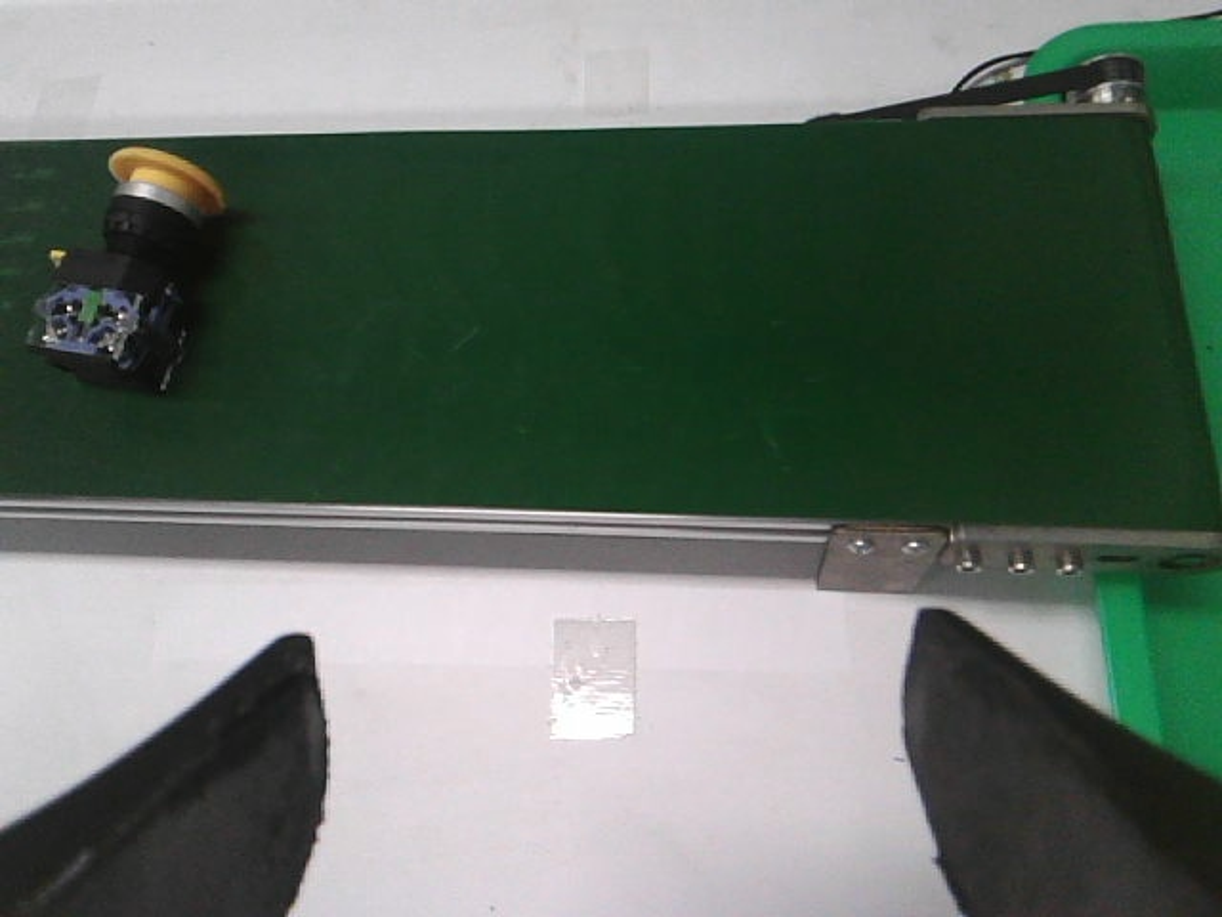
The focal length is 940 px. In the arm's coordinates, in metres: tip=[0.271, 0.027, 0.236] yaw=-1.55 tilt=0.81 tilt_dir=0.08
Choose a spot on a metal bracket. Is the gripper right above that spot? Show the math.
Metal bracket: at (867, 558)
Spot straight below the gripper: (676, 820)
Gap right in the picture ≈ 0.066 m
Gap up in the picture ≈ 0.072 m
Picture right, in the arm's axes = (cos(yaw), sin(yaw)) = (cos(-1.55), sin(-1.55)) = (0.021, -1.000)
Picture up, in the arm's axes = (-sin(yaw), cos(yaw)) = (1.000, 0.021)
Move = gap right × picture right + gap up × picture up = 0.066 × (0.021, -1.000) + 0.072 × (1.000, 0.021) = (0.073, -0.064) m
Target = tip + move = (0.271, 0.027) + (0.073, -0.064) = (0.344, -0.037) m
Length of the move = √(0.073² + (-0.064)²) = 0.097 m
Lined up (within 0.02 m)? 0.097 ≥ 0.02, so no
